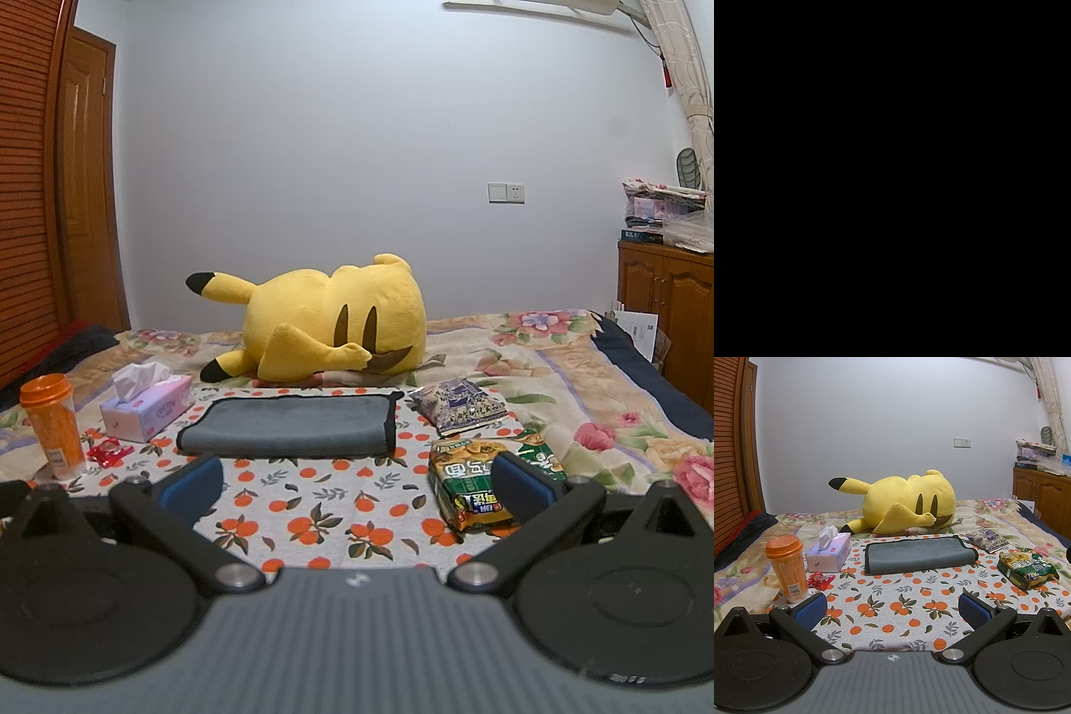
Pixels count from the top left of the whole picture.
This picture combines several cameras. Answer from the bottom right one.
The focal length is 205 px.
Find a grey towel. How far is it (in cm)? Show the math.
Location: (919, 555)
Endpoints: (864, 559), (975, 549)
Span in the image = √((975 - 864)² + (559 - 549)²) = 111 px
Physical span ≈ 30.3 cm
Distance = focal length × physical span / span in the image = 205 × 30.3 / 111 = 56.0 cm
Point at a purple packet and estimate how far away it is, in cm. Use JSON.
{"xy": [987, 539], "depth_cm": 60.6}
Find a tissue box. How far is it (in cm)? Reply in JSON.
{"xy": [828, 555], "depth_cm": 49.7}
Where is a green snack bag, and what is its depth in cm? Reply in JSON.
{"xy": [1026, 570], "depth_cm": 40.5}
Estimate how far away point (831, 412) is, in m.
1.469
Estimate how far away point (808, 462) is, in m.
1.641
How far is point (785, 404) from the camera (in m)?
1.368
